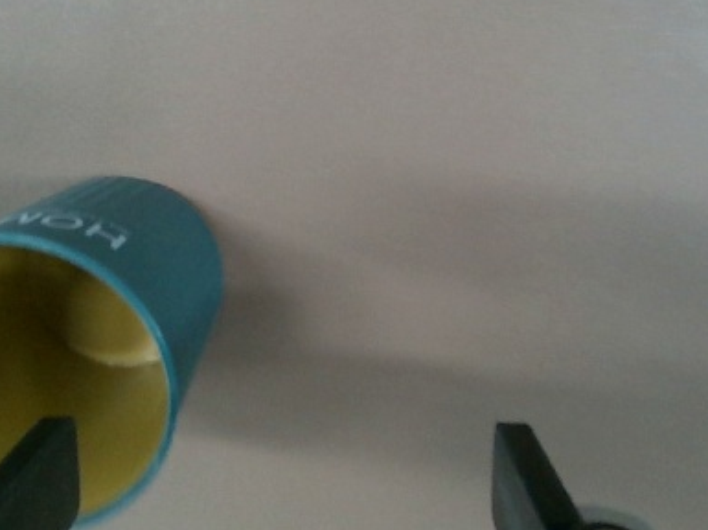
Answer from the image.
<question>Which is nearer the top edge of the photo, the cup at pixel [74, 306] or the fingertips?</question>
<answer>the cup at pixel [74, 306]</answer>
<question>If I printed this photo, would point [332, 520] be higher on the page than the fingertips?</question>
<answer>no</answer>
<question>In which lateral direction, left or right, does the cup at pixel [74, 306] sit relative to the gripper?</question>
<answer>left</answer>
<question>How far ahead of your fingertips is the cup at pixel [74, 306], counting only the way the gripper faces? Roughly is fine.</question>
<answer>0.11 metres</answer>
